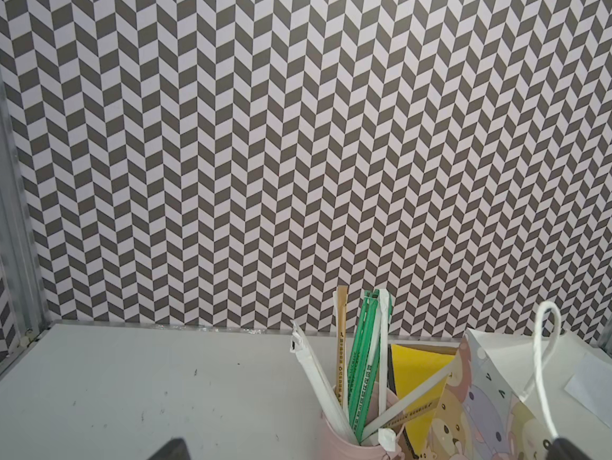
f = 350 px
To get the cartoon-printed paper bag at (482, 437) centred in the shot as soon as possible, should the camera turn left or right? right
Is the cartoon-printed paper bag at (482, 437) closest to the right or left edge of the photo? right
